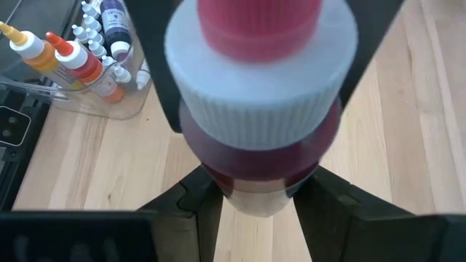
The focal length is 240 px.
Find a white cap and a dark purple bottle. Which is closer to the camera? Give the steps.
White cap: pixel (30, 50), depth ~ 26.2 cm
Dark purple bottle: pixel (115, 24), depth ~ 33.7 cm
Comparison: 26.2 < 33.7
Closer: white cap
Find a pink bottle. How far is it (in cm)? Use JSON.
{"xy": [259, 59], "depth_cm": 3.8}
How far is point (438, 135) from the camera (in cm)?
30.2
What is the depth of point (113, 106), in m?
0.335
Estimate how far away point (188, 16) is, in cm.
4.1
